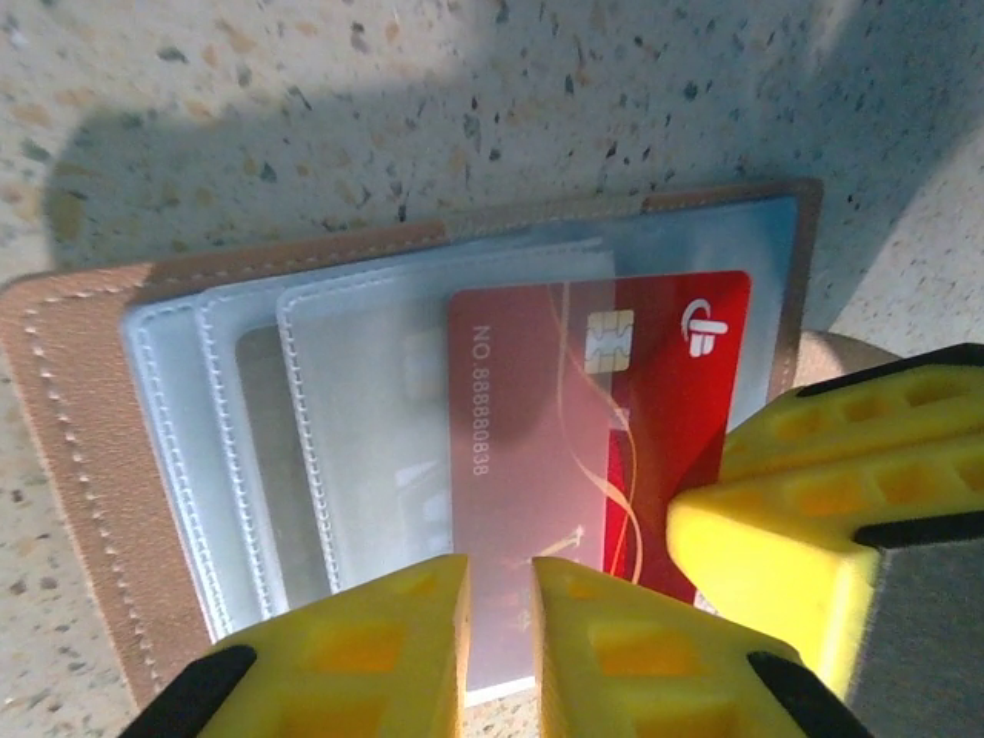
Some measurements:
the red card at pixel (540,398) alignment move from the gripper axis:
0.6 cm right; 2.2 cm up
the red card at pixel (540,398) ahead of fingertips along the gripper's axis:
2.0 cm
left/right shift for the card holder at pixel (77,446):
5.7 cm left
